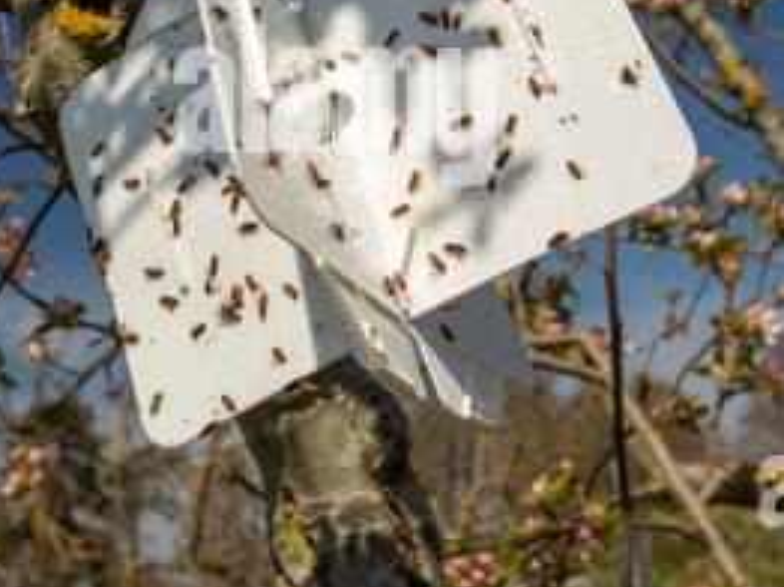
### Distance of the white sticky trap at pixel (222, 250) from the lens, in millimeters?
Approximately 737 mm.

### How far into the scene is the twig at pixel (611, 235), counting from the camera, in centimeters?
Estimated at 82.3 cm.

